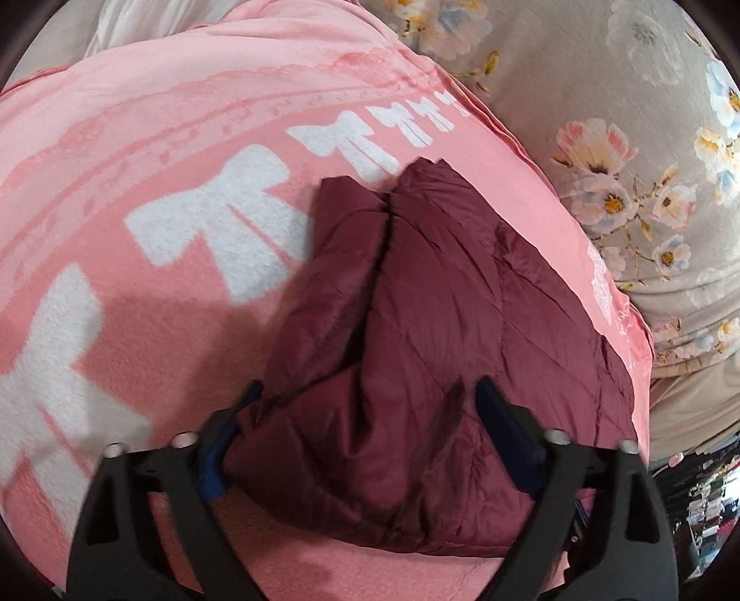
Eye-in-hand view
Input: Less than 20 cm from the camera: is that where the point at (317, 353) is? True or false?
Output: True
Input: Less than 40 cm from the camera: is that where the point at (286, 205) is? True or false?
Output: True
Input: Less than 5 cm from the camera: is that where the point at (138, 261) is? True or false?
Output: False
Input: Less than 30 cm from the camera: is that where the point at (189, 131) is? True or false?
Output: True
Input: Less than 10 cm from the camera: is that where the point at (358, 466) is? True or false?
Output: True
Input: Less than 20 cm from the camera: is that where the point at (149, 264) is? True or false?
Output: True
